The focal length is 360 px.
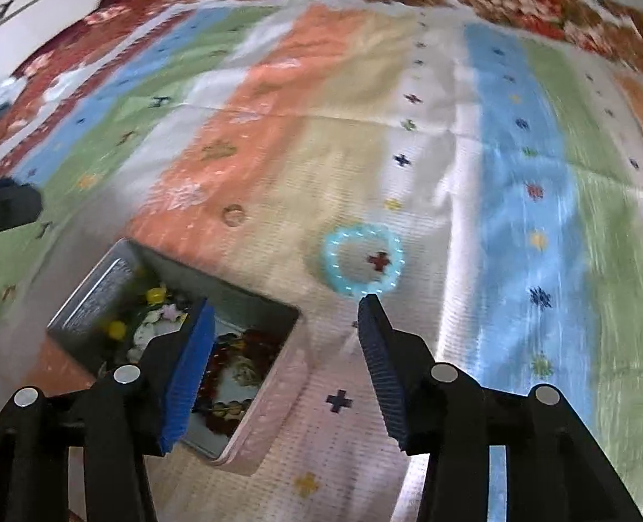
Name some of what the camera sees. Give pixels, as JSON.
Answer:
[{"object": "light blue bead bracelet", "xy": [362, 260]}]

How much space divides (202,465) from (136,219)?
0.755 feet

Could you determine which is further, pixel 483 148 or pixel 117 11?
pixel 117 11

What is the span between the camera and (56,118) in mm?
447

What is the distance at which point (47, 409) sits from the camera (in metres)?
0.060

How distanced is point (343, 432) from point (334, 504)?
4.7 cm

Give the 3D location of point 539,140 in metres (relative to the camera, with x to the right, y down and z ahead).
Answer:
(0.262, -0.133, 0.351)

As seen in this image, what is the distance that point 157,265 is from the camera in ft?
0.744

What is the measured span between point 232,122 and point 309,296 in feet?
0.804

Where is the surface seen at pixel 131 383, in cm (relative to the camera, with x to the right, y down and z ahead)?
(-4.3, 2.9, 7.1)

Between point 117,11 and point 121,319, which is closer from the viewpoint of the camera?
point 121,319

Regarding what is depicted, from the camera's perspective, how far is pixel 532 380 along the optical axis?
21.5 cm

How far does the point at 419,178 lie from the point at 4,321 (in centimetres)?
42.5

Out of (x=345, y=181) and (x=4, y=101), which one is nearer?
(x=345, y=181)

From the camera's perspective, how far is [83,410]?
0.063m

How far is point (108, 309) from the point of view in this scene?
224 mm

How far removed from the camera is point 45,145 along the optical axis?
40.1 cm

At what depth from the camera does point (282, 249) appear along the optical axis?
0.291 m
